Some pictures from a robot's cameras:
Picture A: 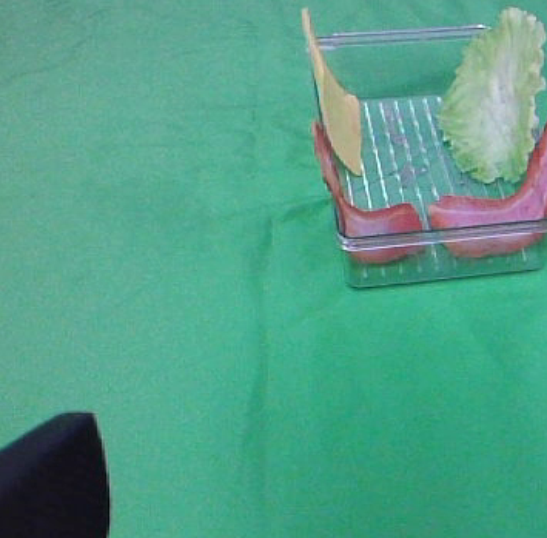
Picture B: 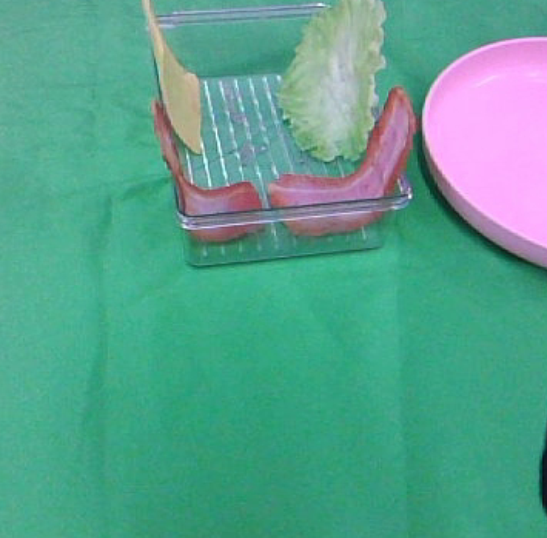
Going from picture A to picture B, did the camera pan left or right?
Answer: right
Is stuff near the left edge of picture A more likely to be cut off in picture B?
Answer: yes
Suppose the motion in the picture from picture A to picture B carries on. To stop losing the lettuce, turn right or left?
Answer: left
